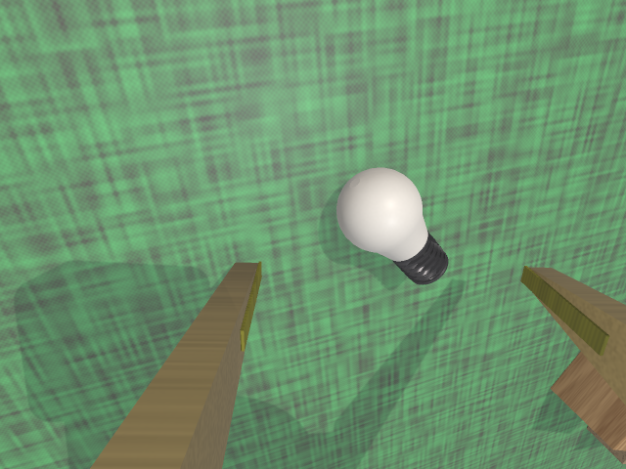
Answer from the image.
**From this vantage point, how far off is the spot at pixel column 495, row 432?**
21 centimeters

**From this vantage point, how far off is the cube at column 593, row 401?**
18 centimeters

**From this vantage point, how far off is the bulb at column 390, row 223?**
10 centimeters

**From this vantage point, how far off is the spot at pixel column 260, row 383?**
14 centimeters

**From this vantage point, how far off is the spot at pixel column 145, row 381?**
13 centimeters

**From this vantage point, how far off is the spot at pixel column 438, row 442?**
19 centimeters

